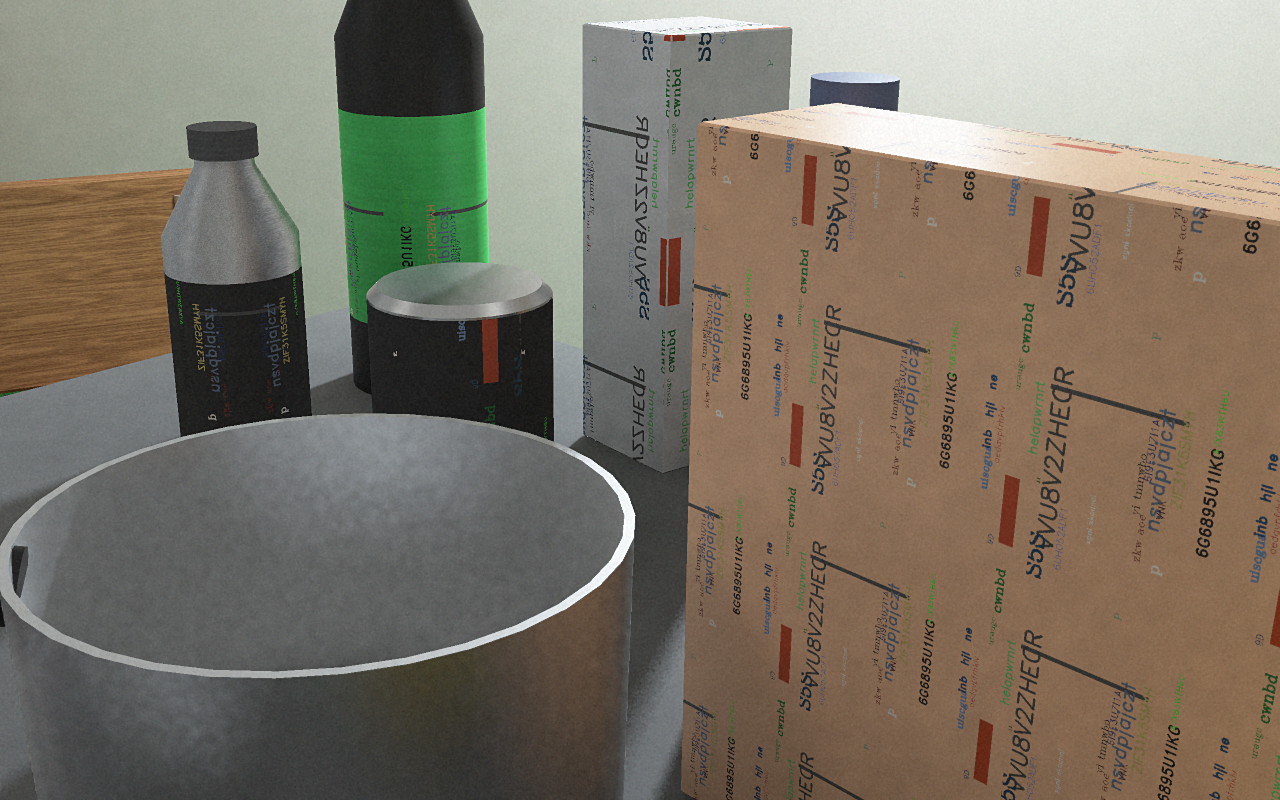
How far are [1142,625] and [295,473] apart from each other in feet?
0.916

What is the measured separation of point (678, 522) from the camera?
63.2cm

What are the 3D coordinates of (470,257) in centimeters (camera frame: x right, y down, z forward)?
(-8.9, -7.5, 76.4)

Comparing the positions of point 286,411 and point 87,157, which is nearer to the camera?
point 286,411

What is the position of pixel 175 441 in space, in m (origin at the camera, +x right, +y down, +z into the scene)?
(-0.146, 0.013, 0.456)

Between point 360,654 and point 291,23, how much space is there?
9.202 feet

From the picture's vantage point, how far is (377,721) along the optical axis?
33.2 centimetres

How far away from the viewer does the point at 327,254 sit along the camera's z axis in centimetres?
324.1

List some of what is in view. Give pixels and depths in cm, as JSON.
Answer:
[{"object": "box", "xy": [655, 210], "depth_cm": 64.7}]

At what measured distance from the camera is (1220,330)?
28.5cm

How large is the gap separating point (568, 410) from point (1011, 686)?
0.443 m

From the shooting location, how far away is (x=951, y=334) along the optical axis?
0.332 metres

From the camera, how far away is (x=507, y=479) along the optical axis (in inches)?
18.61

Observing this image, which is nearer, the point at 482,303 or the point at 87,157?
the point at 482,303

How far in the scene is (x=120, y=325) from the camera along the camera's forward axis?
74.14 inches

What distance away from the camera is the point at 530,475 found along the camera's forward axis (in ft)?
1.530

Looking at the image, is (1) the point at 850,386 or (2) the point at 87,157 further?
(2) the point at 87,157

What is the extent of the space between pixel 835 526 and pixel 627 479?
1.014 ft
